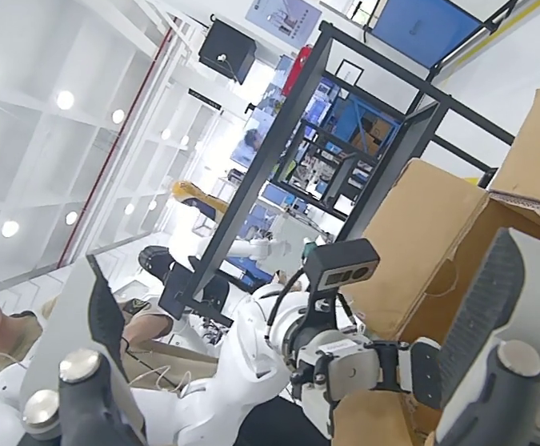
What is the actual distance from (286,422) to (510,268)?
1053 mm

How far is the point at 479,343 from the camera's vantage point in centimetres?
8.1

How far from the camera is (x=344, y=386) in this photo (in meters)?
0.348

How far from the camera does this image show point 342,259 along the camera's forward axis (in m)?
0.366

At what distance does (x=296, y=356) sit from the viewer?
394 millimetres

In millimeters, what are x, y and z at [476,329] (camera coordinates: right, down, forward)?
(47, 25, 85)

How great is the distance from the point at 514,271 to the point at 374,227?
461 mm

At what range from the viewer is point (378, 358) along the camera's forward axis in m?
0.362

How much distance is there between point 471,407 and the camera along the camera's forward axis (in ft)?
0.222

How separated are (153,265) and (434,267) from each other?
62.82 inches

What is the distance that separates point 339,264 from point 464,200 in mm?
208

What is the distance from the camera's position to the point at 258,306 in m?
0.507

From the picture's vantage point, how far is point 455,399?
0.077 m

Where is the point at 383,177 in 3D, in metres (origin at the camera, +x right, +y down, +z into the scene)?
(0.320, -0.124, 1.075)

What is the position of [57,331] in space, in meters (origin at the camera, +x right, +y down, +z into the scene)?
(-0.049, 0.025, 0.094)

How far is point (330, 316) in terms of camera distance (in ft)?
1.343
